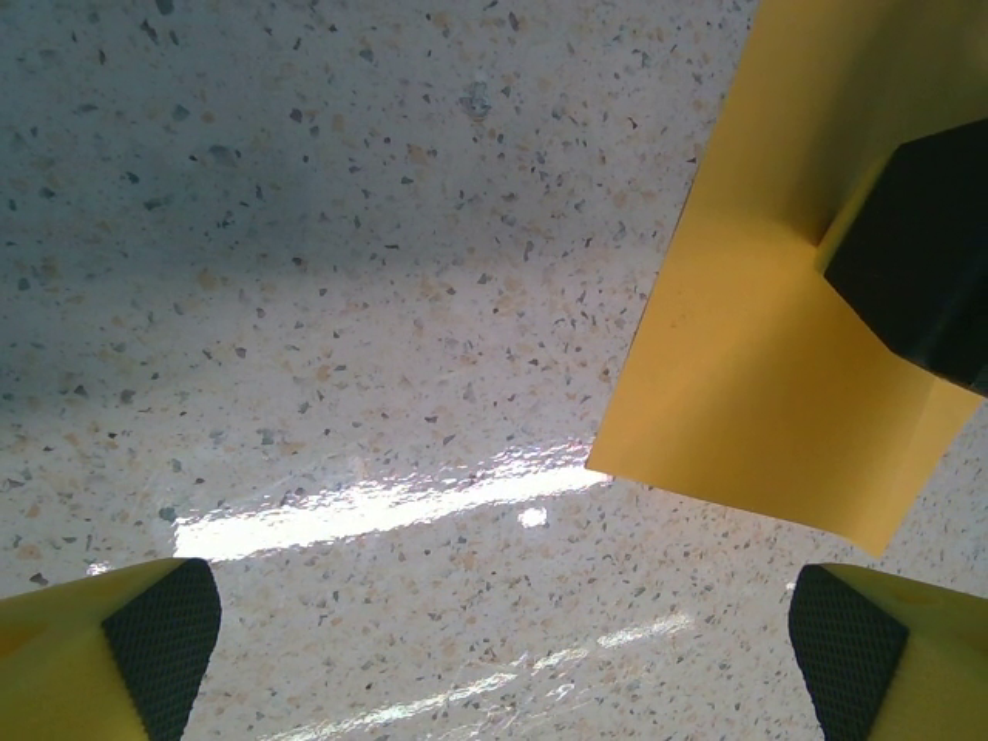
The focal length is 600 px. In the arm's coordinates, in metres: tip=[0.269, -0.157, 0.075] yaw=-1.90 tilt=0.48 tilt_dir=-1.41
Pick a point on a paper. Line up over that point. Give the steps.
Paper: at (760, 400)
Spot straight below the gripper: (395, 446)
Offset right in the picture ≈ 0.121 m
Offset up in the picture ≈ -0.003 m
Picture right, in the arm's axes = (cos(yaw), sin(yaw)) = (cos(-1.90), sin(-1.90)) = (-0.323, -0.946)
Picture up, in the arm's axes = (-sin(yaw), cos(yaw)) = (0.946, -0.323)
Move = offset right × picture right + offset up × picture up = 0.121 × (-0.323, -0.946) + (-0.003) × (0.946, -0.323) = (-0.042, -0.113) m
Goal = tip + move = (0.269, -0.157) + (-0.042, -0.113) = (0.227, -0.270) m
Length of the move = √((-0.042)² + (-0.113)²) = 0.121 m
Already lined up (within 0.02 m)? 0.121 ≥ 0.02, so no
